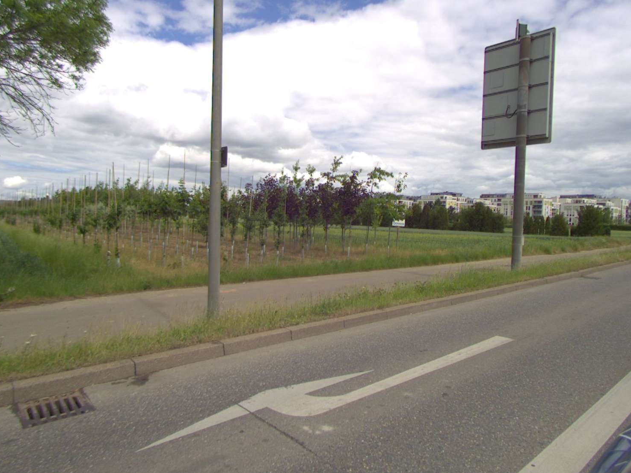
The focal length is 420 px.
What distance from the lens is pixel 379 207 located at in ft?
91.6

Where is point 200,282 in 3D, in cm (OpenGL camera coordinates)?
(-347, -134, -1266)

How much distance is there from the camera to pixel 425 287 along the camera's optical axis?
882 cm

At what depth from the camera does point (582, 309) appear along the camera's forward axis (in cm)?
796

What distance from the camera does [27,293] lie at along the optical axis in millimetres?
9494

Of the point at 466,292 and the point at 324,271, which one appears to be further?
the point at 324,271

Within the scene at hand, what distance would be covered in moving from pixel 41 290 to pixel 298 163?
23711 millimetres

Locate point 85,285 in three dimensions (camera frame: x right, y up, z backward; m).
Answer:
(-6.01, -1.23, -10.83)

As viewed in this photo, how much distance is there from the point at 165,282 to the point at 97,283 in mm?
1776

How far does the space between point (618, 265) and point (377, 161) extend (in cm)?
1365

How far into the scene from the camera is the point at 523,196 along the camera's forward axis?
549 inches

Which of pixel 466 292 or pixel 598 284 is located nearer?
pixel 466 292

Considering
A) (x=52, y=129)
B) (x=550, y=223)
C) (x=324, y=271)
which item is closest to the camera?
(x=52, y=129)

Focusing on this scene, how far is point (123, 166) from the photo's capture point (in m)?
21.4

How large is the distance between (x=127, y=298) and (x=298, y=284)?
5128 mm

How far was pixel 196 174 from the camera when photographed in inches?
827

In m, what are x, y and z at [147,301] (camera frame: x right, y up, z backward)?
(-3.93, -1.45, -9.74)

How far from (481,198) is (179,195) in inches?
2027

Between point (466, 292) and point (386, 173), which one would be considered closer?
point (466, 292)

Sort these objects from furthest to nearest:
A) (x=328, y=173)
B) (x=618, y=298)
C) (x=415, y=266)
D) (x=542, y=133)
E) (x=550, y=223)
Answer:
(x=550, y=223), (x=328, y=173), (x=415, y=266), (x=542, y=133), (x=618, y=298)

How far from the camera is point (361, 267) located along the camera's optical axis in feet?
59.5

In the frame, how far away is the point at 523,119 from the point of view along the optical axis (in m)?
13.9

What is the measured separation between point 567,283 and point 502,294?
3186mm
